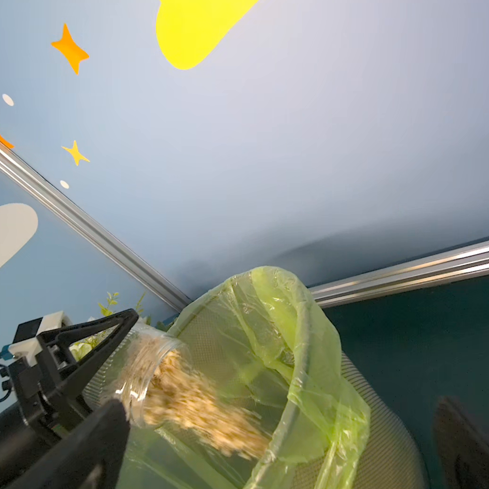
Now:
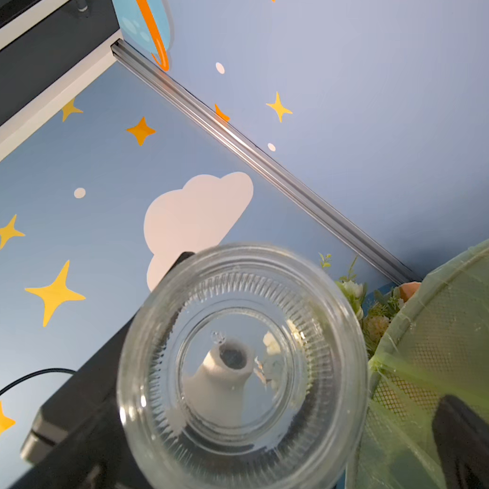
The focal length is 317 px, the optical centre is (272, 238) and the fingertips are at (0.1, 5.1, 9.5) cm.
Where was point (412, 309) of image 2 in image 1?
[173, 334]
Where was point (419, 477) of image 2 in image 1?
[165, 452]
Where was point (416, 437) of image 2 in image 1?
[168, 426]
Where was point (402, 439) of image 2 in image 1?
[157, 430]
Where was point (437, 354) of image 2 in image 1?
[190, 364]
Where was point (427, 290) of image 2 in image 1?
[183, 320]
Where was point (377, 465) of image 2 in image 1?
[136, 452]
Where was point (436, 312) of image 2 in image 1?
[189, 334]
